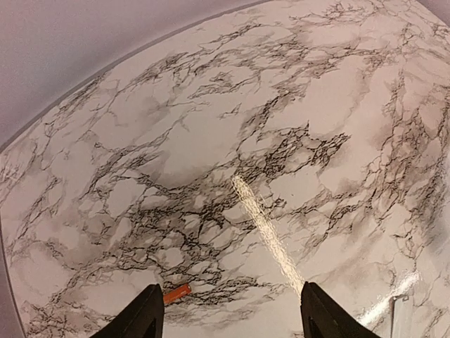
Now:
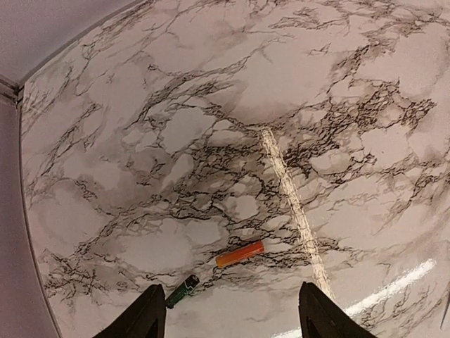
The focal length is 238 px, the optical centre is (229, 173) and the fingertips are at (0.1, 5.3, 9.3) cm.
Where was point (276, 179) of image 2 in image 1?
[195, 232]
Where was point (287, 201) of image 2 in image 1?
[206, 249]
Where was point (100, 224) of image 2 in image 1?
[67, 278]
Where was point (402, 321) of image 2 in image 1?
out of view
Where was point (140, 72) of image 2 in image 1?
[89, 149]
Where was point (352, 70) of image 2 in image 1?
[261, 124]
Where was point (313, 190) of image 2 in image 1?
[227, 238]
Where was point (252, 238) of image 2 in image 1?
[181, 282]
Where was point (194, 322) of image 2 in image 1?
out of view
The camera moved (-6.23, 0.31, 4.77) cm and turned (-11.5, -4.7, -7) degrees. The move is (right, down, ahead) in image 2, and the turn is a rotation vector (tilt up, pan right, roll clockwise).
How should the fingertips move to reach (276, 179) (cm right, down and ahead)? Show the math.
Same point in image 1: (195, 232)
Lens distortion: small
With the camera's turn undone = (195, 232) rotated by (11.5, 4.7, 7) degrees = (212, 180)
Shift in x = 212 - 276 = -64 px
Pixels from centre = 212 - 229 = -17 px
Depth = (focal length × move right - pixels from centre × move ahead) / shift = (238 × (-6.23) - (-17) × 4.77) / (-64) = (-1482.74 - (-81.09)) / (-64) = -1401.65 / (-64) = 21.9 cm
Right of the camera = (x - centre x) × depth / focal length = (276 - 229) × 21.9 / 238 = 4.3 cm
Down from the camera = (y - centre y) × depth / focal length = (179 - 173) × 21.9 / 238 = 0.6 cm
Offset = (right, down, depth) - fingertips = (4.3, 0.6, 21.9) - (0.1, 5.3, 9.3) = (4.2, -4.7, 12.6) cm
Between the fingers? no
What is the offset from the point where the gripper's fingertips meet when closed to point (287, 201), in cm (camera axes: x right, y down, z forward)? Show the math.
Same point in image 1: (206, 249)
Lens distortion: small
With the camera's turn undone = (206, 249) rotated by (11.5, 4.7, 7) degrees = (220, 197)
Shift in x = 220 - 287 = -67 px
Pixels from centre = 220 - 229 = -9 px
Depth = (focal length × move right - pixels from centre × move ahead) / shift = (238 × (-6.23) - (-9) × 4.77) / (-67) = (-1482.74 - (-42.93)) / (-67) = -1439.81 / (-67) = 21.5 cm
Right of the camera ≈ 5.4 cm
Down from the camera ≈ 2.5 cm
Offset = (right, down, depth) - fingertips = (5.4, 2.5, 21.5) - (0.1, 5.3, 9.3) = (5.3, -2.8, 12.2) cm
Between the fingers? no
